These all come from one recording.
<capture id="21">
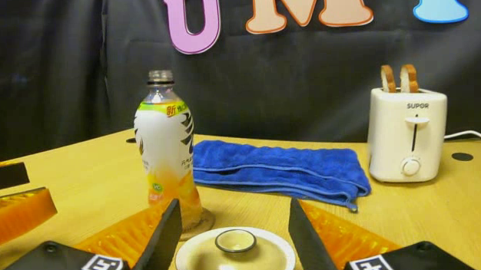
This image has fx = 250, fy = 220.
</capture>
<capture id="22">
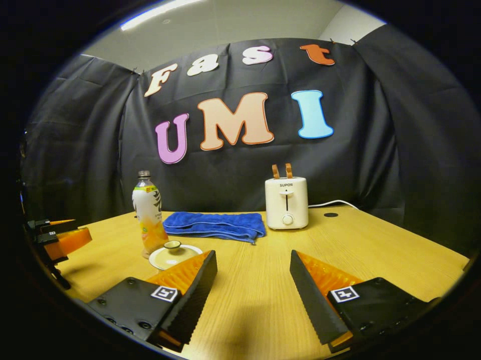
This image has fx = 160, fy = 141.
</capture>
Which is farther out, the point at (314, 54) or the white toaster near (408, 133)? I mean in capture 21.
point at (314, 54)
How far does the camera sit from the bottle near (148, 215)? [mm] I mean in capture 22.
292
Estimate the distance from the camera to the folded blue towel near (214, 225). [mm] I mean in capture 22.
460
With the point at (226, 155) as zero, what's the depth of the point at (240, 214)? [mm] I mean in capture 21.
-136
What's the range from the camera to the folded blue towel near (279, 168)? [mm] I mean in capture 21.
402
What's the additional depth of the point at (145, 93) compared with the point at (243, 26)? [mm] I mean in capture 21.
307
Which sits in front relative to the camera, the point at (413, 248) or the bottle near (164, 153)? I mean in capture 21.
point at (413, 248)
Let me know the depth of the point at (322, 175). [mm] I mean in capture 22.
657
